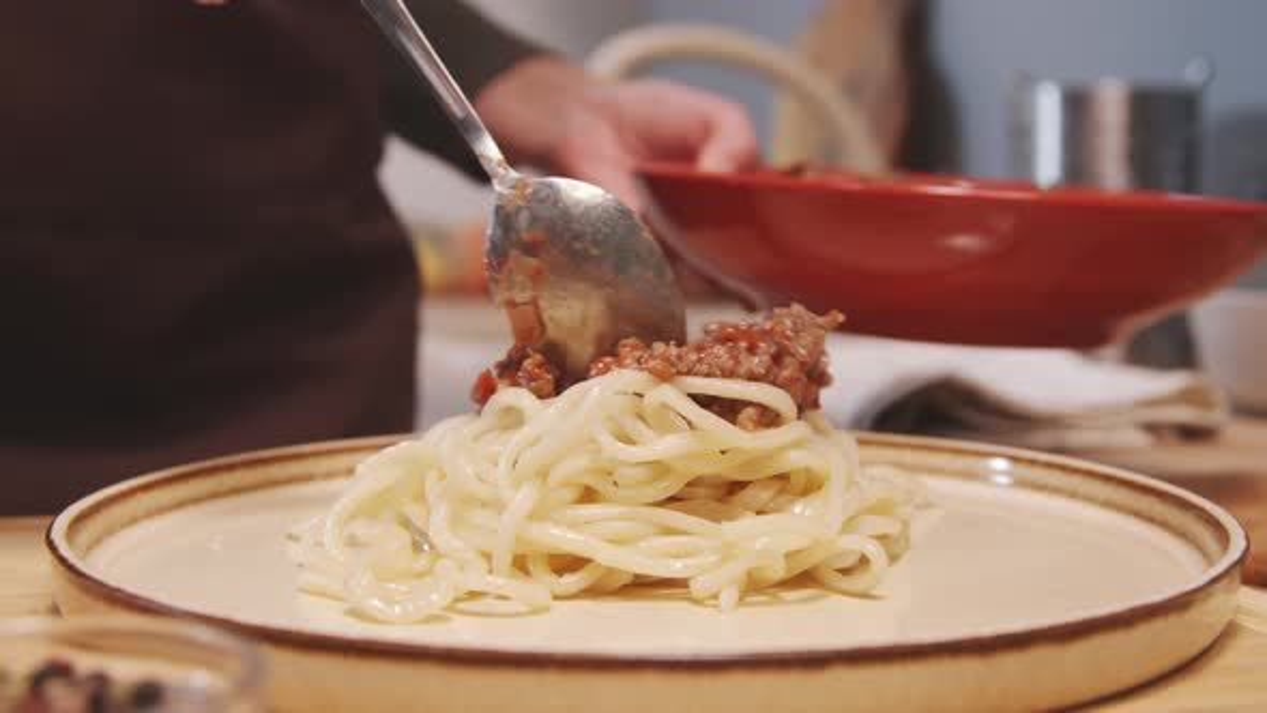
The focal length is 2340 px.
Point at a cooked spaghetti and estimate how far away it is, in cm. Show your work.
Pixel: (610, 503)
Endpoints: (293, 537), (911, 482)
Span in the image = √((911 − 293)² + (537 − 482)²) = 620 px
Physical span ≈ 14.9 cm
Distance = focal length × physical span / span in the image = 2340 × 14.9 / 620 = 56.2 cm
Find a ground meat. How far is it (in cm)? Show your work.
Pixel: (714, 353)
Endpoints: (477, 383), (825, 353)
Span in the image = √((825 − 477)² + (383 − 353)²) = 349 px
Physical span ≈ 8.5 cm
Distance = focal length × physical span / span in the image = 2340 × 8.5 / 349 = 57.0 cm
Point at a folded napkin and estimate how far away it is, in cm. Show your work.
Pixel: (1016, 396)
Endpoints: (836, 379), (1227, 413)
Span in the image = √((1227 − 836)² + (413 − 379)²) = 392 px
Physical span ≈ 13.5 cm
Distance = focal length × physical span / span in the image = 2340 × 13.5 / 392 = 80.6 cm
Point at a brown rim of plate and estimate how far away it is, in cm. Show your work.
Pixel: (561, 658)
Endpoints: (63, 572), (1231, 580)
Span in the image = √((1231 − 63)² + (580 − 572)²) = 1168 px
Physical span ≈ 23.8 cm
Distance = focal length × physical span / span in the image = 2340 × 23.8 / 1168 = 47.7 cm
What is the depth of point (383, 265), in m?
0.793
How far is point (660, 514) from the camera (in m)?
0.557
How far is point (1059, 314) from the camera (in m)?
0.667
